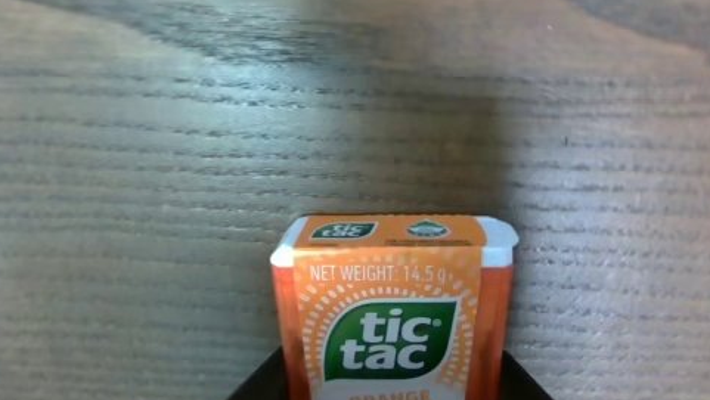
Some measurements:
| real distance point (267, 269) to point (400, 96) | 4.0cm. |
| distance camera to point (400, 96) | 8.0cm. |
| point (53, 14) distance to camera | 7.9cm. |
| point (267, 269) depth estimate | 9.0cm. |
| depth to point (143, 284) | 9.2cm. |
